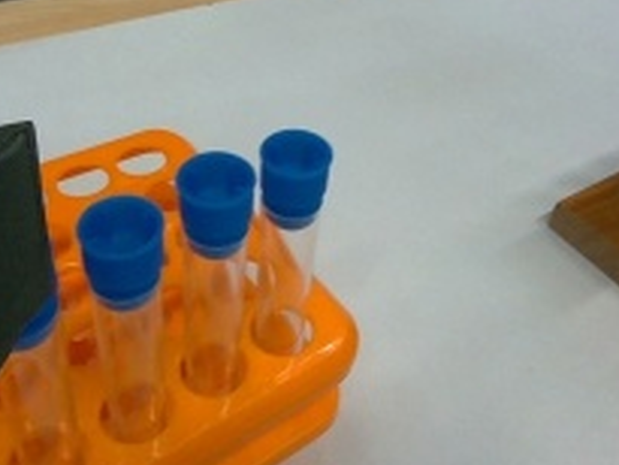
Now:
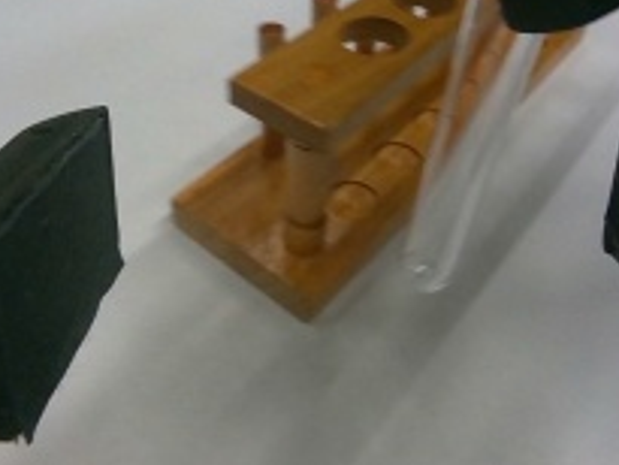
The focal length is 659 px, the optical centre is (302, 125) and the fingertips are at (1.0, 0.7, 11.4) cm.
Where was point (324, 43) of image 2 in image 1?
out of view
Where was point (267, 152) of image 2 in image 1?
out of view
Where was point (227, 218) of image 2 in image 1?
[607, 229]
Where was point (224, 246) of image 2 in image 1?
[602, 250]
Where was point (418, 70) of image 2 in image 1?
out of view
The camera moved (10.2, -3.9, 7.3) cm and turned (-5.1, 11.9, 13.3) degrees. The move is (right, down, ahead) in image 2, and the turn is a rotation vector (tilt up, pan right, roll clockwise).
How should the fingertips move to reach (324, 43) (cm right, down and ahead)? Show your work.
Same point in image 1: out of view, so can't triangulate
Depth by eye: about 19.8 cm
Right of the camera = (x - centre x) * depth / focal length = (324 - 302) * 19.8 / 659 = 0.7 cm
Down from the camera = (y - centre y) * depth / focal length = (43 - 125) * 19.8 / 659 = -2.5 cm
From the fingertips = (right, down, depth) - fingertips = (0.7, -2.5, 19.8) - (1.0, 0.7, 11.4) = (-0.3, -3.2, 8.4) cm
Between the fingers? no
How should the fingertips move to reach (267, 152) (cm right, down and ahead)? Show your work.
Same point in image 1: out of view, so can't triangulate
Depth by eye: about 25.9 cm
Right of the camera = (x - centre x) * depth / focal length = (267 - 302) * 25.9 / 659 = -1.4 cm
Down from the camera = (y - centre y) * depth / focal length = (152 - 125) * 25.9 / 659 = 1.1 cm
From the fingertips = (right, down, depth) - fingertips = (-1.4, 1.1, 25.9) - (1.0, 0.7, 11.4) = (-2.4, 0.4, 14.5) cm
Between the fingers? no
